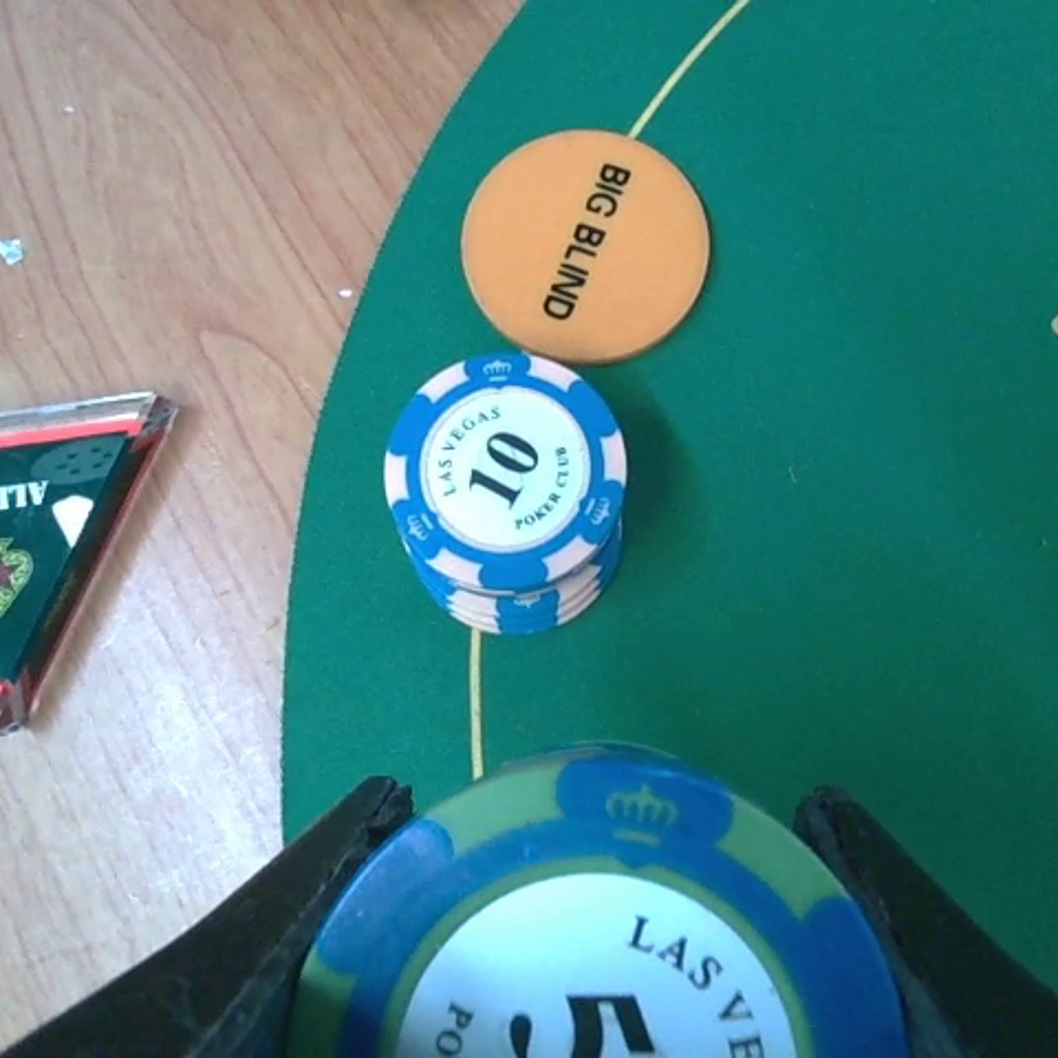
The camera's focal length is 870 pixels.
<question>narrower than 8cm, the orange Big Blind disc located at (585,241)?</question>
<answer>yes</answer>
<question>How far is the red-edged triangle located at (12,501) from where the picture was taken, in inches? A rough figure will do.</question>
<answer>about 6in</answer>
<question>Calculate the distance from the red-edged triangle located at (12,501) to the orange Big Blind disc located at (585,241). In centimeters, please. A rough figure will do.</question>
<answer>about 12cm</answer>
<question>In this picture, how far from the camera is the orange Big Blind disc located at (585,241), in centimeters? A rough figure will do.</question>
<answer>about 17cm</answer>
